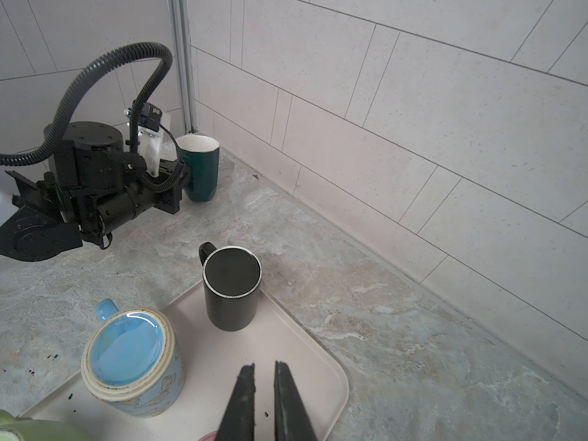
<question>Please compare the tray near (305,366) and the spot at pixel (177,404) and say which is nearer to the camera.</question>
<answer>the spot at pixel (177,404)</answer>
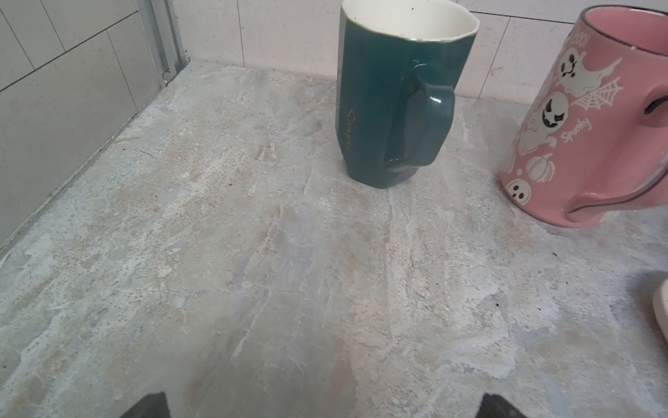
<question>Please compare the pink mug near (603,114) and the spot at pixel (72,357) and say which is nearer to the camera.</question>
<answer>the spot at pixel (72,357)</answer>
